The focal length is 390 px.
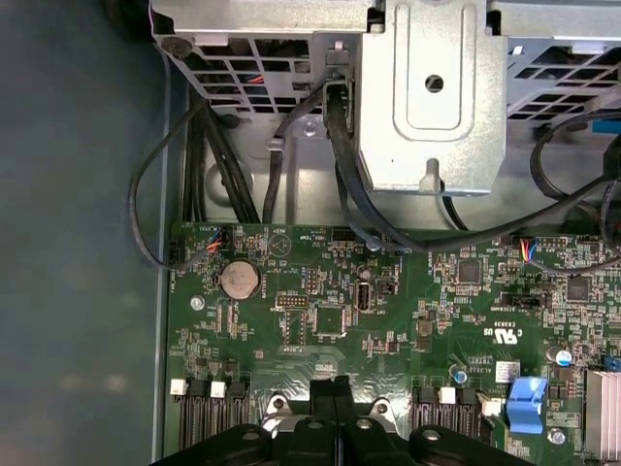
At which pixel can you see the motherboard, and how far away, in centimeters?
(253, 335), 20.9 centimeters

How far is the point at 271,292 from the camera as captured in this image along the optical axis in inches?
8.23

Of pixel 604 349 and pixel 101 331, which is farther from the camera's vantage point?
pixel 604 349

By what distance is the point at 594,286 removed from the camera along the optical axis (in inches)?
8.01

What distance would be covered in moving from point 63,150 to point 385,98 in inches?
4.27

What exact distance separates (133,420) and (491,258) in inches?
7.78

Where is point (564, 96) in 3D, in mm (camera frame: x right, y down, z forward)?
(119, -65, 177)

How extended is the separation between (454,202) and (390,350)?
91mm

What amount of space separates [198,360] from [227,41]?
0.520 ft

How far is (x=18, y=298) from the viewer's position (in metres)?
0.108

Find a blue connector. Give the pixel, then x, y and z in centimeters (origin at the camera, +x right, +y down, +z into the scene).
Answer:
(526,402), at (11.4, 8.7, 20.0)

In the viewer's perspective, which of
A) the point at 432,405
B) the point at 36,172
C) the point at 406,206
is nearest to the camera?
the point at 36,172

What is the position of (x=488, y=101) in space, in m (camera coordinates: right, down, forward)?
(0.059, -0.045, 0.126)

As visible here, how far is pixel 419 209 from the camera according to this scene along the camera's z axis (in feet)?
0.726

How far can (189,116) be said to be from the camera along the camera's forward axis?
0.638 ft

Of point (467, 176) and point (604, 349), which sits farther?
point (604, 349)

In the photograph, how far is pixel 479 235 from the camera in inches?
7.75

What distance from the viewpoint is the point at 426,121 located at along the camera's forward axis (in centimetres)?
12.6

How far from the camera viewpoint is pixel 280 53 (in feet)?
0.485
